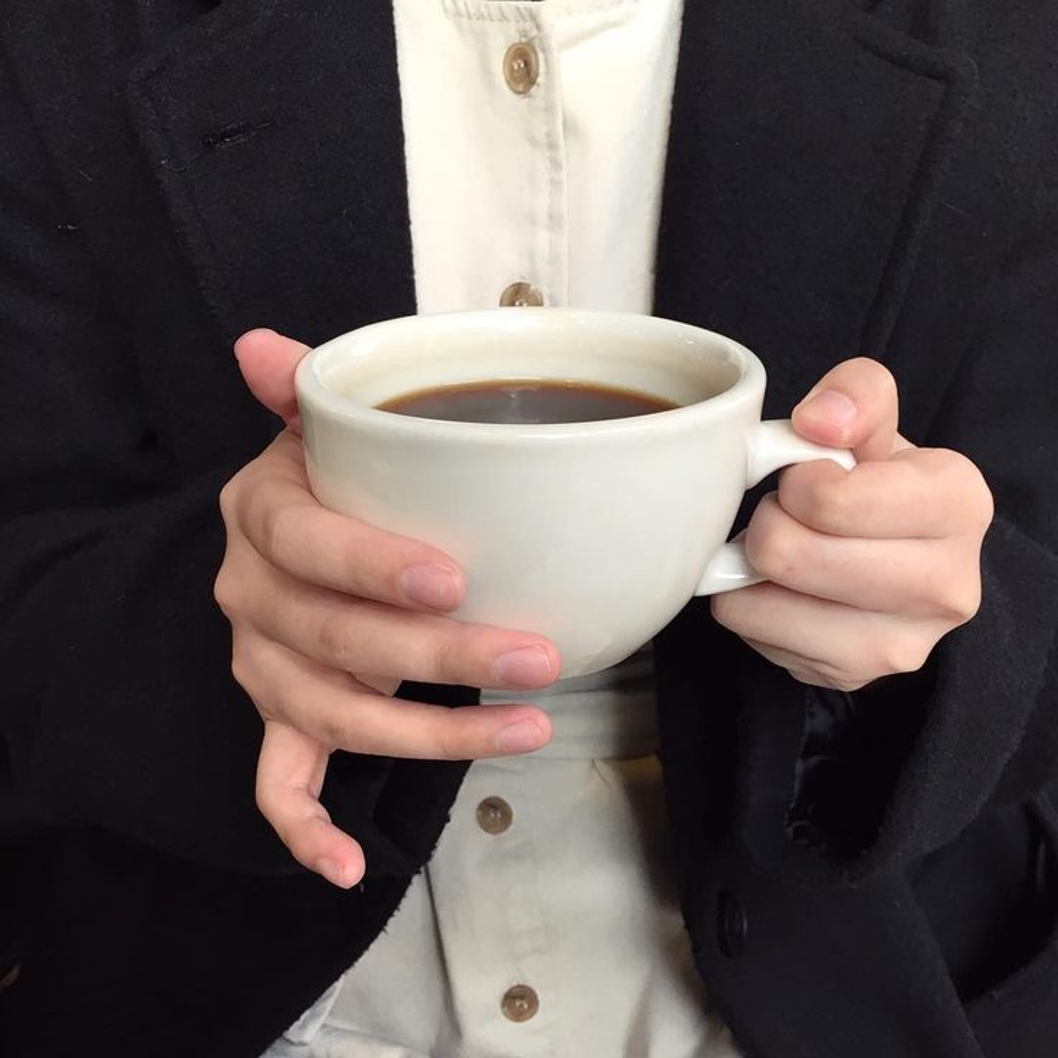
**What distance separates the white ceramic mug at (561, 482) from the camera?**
42.9 cm

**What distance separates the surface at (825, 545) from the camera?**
48.2 cm

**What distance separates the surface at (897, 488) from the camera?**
48.1 cm

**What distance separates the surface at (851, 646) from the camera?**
51.3 cm

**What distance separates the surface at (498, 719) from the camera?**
47.4 cm

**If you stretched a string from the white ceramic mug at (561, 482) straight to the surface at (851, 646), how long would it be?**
12.6 cm

